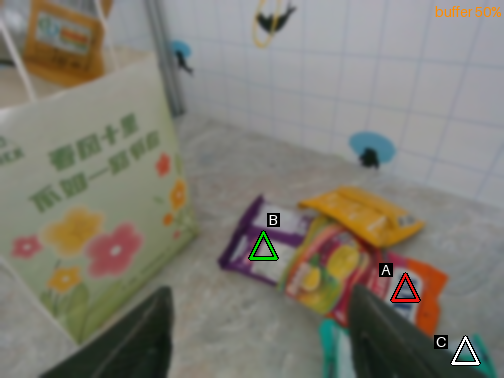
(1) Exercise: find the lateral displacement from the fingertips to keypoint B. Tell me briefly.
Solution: Around 6 mm right.
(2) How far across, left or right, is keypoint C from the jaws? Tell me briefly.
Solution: Should be 187 mm right.
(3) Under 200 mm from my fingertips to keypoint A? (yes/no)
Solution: no
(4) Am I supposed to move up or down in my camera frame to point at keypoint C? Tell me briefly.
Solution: Needs to go down.
